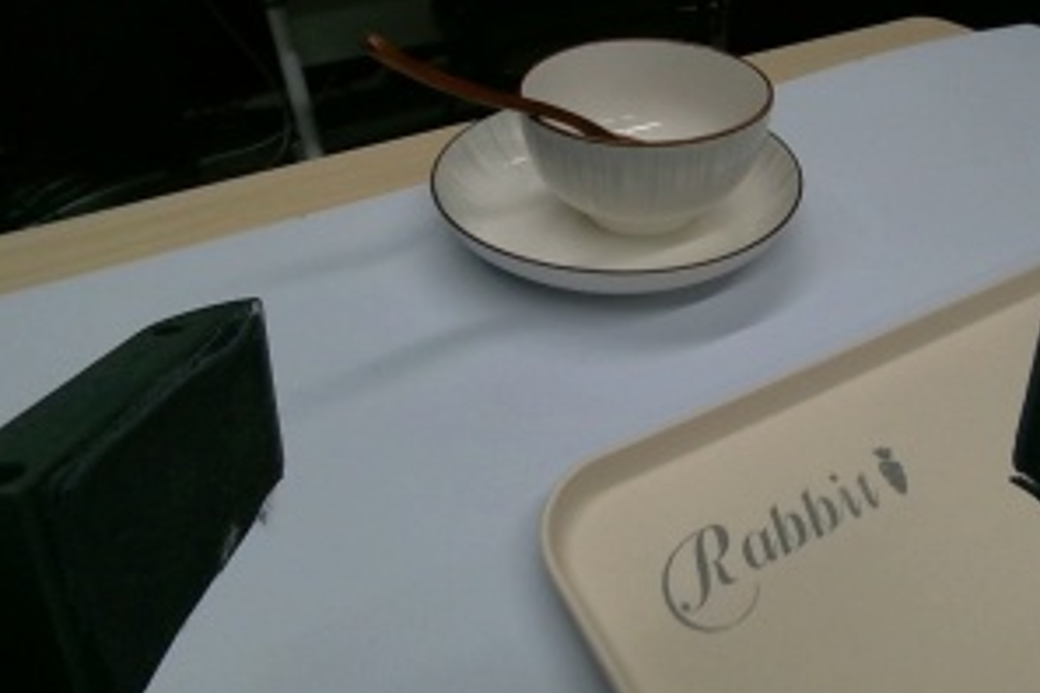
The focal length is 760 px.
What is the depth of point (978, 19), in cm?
117.8
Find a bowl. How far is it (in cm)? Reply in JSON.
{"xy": [674, 92], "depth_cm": 38.6}
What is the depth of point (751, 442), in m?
0.275
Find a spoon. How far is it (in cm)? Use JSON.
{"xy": [439, 82], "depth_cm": 29.1}
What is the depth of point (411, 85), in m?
2.102
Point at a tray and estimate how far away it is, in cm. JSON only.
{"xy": [926, 617], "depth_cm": 22.3}
